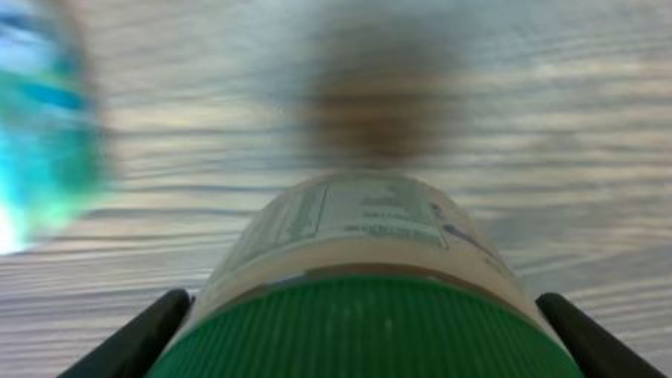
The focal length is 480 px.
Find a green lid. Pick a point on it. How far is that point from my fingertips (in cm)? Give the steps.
Where the fingertips would meet: at (374, 317), depth: about 9.5 cm
Green lid: at (347, 343), depth: about 5.6 cm
Forward = object depth - fingertip depth = 5.6 - 9.5 = -3.9 cm
Right of the fingertips: about -0.3 cm
Down from the fingertips: about -1.1 cm
Total distance = sqrt(forward^2 + right^2 + down^2) = sqrt((-3.9)^2 + (-0.3)^2 + (-1.1)^2) = 4.1 cm
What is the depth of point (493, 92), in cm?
17.3
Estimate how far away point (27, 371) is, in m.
0.204
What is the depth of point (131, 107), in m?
0.178
